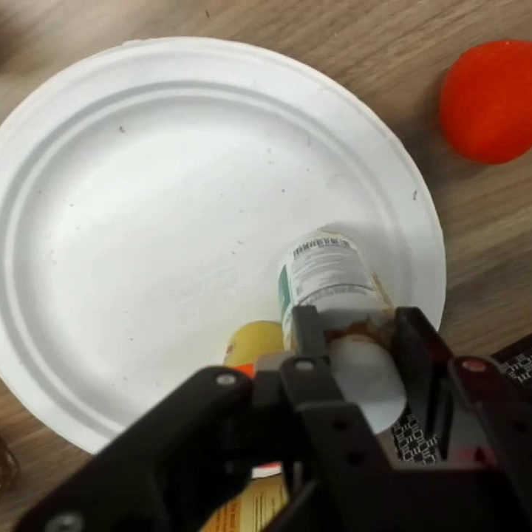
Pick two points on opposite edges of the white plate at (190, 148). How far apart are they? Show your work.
Real span: about 14.2 cm
Edges: (122, 45), (228, 335)
Span in pixels = sqrt((228 - 122)^2 + (335 - 45)^2) = 309 px
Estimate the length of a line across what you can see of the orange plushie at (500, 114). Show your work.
Real span: about 4.4 cm
Edges: (500, 41), (500, 162)
Span in pixels = 162 - 41 = 121 px
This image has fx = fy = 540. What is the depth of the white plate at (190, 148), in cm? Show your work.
Depth = focal length * real span / span in pixels = 540 * 14.2 / 309 = 24.8 cm
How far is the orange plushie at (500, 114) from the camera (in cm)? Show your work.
Depth = focal length * real span / span in pixels = 540 * 4.4 / 121 = 19.6 cm
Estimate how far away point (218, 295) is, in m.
0.268
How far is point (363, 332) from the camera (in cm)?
17.2
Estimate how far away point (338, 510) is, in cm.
7.5
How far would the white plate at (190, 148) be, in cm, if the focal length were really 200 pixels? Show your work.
Depth = focal length * real span / span in pixels = 200 * 14.2 / 309 = 9.2 cm
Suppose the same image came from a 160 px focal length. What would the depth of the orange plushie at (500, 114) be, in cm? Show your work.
Depth = focal length * real span / span in pixels = 160 * 4.4 / 121 = 5.8 cm
